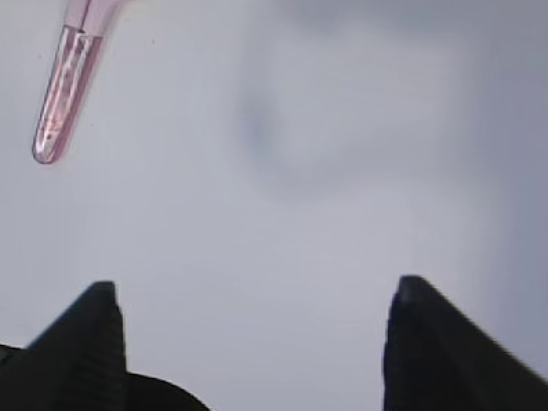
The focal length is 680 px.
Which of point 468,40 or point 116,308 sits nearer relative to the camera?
point 116,308

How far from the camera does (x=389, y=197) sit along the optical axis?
30.5cm

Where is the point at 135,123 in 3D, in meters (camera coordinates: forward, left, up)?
(0.320, 0.066, 0.039)

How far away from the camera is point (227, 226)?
1.057 ft

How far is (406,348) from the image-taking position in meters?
0.108

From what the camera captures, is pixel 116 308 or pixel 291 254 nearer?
pixel 116 308

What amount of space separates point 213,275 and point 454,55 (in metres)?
0.150

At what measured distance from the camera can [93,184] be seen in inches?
13.01

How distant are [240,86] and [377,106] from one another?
6.3 centimetres

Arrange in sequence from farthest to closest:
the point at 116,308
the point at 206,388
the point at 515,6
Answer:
the point at 206,388 → the point at 515,6 → the point at 116,308

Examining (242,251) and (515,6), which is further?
(242,251)

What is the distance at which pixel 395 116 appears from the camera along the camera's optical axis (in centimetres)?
29.8

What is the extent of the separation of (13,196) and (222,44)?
0.133 m

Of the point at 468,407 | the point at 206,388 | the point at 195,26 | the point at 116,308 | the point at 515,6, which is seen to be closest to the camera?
the point at 468,407

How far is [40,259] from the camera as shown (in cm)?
34.4

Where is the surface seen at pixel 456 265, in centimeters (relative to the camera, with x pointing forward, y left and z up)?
(30.6, -8.1, -2.6)

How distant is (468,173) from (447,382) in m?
0.217

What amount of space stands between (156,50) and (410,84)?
0.117 m

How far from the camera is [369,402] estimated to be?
32.7 centimetres

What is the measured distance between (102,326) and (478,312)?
239 millimetres

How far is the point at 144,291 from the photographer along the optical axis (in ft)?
1.105

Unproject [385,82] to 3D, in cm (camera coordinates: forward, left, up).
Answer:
(29.5, -4.9, 5.4)

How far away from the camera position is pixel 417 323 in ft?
0.336
